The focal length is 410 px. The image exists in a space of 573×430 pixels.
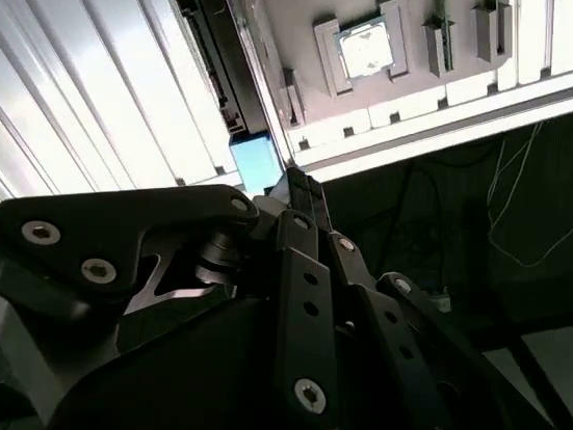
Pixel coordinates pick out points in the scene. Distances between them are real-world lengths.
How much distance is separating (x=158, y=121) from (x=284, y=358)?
1.051 ft

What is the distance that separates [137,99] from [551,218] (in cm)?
152.4

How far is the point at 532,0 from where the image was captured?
30.7 cm

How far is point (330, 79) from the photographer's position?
1.041 feet

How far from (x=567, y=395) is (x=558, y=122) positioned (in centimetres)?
96.9

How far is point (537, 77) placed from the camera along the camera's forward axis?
0.338 m

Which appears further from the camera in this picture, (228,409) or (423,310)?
(423,310)

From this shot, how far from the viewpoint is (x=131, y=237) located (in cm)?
8.3

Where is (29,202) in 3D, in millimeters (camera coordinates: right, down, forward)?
(-49, -2, 76)

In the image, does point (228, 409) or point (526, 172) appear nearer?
point (228, 409)

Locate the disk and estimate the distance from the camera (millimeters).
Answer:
[255, 163], 198 millimeters

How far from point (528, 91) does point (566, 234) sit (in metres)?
1.402

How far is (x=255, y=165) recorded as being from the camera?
0.652ft

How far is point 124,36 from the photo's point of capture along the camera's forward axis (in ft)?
1.024

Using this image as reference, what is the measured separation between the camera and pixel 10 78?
32.7cm

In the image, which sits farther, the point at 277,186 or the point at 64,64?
the point at 64,64

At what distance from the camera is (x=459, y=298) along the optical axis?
163.1 cm

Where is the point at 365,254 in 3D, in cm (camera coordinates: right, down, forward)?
(28.3, 14.5, 149.3)
